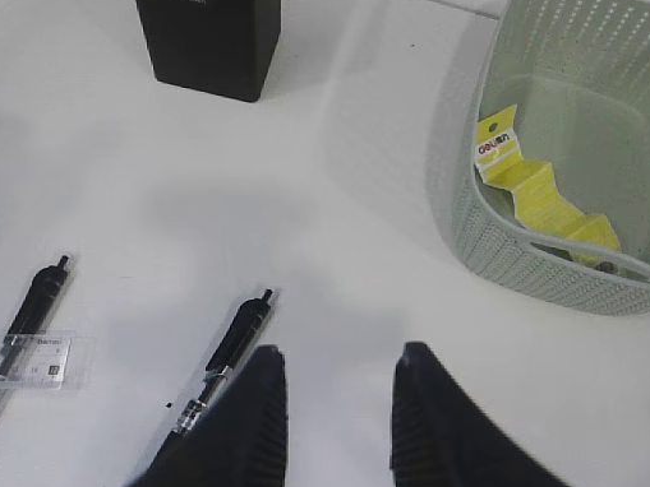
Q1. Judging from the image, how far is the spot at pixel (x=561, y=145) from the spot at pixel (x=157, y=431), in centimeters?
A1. The distance is about 32 centimetres.

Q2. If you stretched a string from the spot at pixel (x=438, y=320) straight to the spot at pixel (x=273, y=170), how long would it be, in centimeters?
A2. Just about 15 centimetres.

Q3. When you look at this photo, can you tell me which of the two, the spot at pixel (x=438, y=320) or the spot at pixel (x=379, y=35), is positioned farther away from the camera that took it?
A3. I think the spot at pixel (x=379, y=35).

